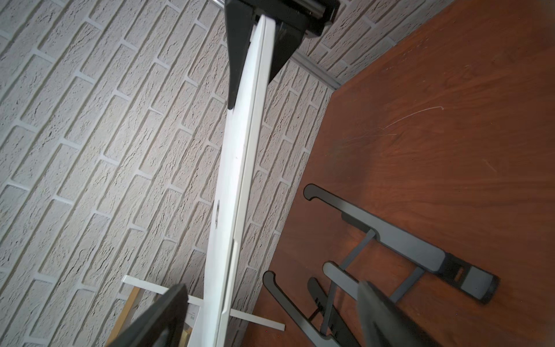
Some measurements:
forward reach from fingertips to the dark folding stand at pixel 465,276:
82 millimetres
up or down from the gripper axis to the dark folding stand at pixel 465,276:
down
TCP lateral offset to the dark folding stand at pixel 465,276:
right by 211 millimetres
